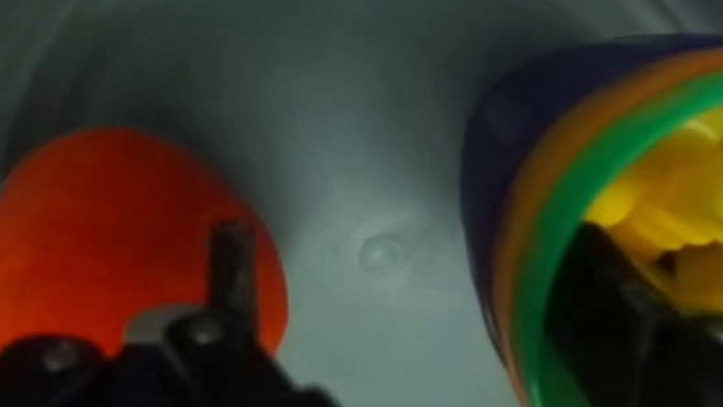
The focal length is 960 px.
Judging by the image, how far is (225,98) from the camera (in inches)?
9.62

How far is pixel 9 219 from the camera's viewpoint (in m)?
0.189

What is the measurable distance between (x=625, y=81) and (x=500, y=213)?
3.0 centimetres

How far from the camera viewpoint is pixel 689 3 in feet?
0.790

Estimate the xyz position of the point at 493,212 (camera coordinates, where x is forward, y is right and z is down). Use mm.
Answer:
(174, 23, 1)

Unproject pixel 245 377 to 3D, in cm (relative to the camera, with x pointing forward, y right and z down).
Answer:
(11.2, -1.4, 2.0)

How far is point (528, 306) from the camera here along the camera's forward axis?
5.93 inches

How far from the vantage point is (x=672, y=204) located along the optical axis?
17.9 centimetres

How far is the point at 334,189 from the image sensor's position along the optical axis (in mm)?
255

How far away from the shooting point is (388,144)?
25.2cm

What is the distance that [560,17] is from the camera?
0.244 metres

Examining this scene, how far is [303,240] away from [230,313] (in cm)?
12.8

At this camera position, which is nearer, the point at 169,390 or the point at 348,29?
the point at 169,390

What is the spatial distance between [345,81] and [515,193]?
92 millimetres

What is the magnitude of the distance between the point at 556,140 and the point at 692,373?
0.053 m

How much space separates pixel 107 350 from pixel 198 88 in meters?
0.085

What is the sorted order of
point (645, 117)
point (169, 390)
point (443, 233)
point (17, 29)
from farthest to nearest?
1. point (443, 233)
2. point (17, 29)
3. point (645, 117)
4. point (169, 390)

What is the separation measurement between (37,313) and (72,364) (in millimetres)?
71

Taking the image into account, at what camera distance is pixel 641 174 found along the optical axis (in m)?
0.185

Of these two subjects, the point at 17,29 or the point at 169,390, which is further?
the point at 17,29

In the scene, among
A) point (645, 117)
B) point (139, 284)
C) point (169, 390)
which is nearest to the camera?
point (169, 390)

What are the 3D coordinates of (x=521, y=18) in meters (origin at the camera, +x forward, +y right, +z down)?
(0.244, 0.039, -0.046)

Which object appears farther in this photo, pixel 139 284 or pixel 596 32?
pixel 596 32
